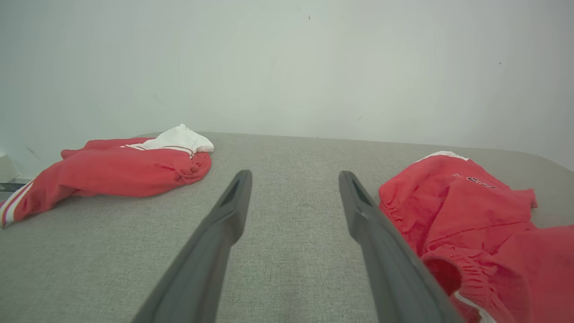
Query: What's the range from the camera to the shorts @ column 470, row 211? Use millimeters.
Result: I'd estimate 236 millimeters.
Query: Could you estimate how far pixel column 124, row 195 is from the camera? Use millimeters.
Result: Around 256 millimeters.
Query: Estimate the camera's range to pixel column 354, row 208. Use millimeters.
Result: Maybe 83 millimeters.
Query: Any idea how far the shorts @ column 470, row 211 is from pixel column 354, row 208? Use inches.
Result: Straight line: 9.3 inches.
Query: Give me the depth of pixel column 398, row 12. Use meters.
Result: It's about 0.523 meters away.
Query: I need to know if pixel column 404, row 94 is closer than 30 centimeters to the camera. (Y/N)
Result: N.
